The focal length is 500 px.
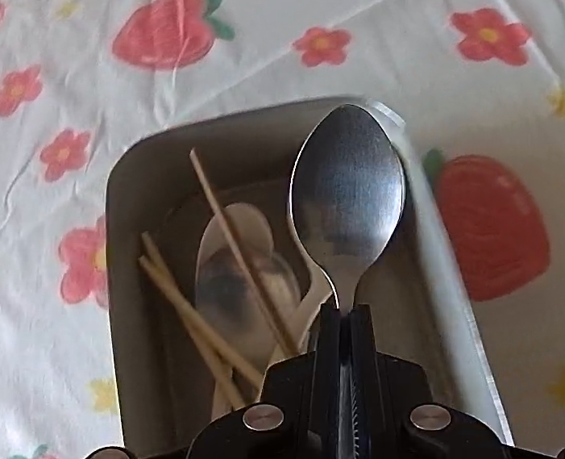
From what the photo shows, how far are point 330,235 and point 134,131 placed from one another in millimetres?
177

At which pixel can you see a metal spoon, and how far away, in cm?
(348, 181), 12.9 cm

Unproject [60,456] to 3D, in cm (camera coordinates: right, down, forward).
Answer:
(-10.4, 10.4, 19.5)

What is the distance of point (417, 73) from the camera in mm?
267

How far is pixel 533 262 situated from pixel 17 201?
27.6 cm

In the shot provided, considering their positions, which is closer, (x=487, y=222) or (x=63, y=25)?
(x=487, y=222)

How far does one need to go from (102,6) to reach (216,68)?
125 millimetres

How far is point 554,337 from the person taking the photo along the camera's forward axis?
196 millimetres

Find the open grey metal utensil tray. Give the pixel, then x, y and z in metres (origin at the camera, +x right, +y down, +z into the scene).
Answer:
(446, 264), at (0.056, 0.013, 0.165)

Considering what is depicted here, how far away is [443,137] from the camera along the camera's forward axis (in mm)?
247

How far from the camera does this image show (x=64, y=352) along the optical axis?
21.6 centimetres

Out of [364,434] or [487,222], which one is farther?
[487,222]

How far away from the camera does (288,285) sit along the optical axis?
0.644ft

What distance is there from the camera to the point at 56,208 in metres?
0.251

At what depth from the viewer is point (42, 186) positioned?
0.259 m

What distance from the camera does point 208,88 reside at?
0.276 meters

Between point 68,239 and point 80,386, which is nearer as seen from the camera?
point 80,386

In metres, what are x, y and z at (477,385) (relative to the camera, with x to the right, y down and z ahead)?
(0.066, 0.055, 0.156)

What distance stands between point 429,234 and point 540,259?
3.09 inches
